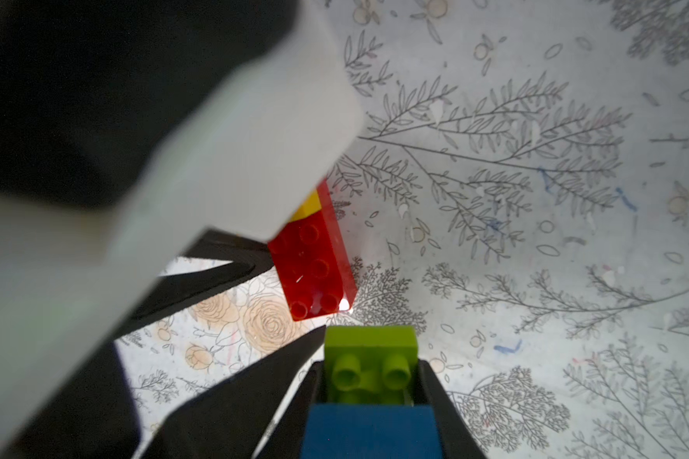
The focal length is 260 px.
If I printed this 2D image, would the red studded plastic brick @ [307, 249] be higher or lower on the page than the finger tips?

higher

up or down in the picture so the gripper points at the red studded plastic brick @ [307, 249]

up

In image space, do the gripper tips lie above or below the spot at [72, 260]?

below

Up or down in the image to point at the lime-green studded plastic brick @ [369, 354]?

up

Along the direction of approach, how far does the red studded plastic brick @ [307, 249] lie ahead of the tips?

36mm

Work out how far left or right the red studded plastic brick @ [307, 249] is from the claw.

left 28mm

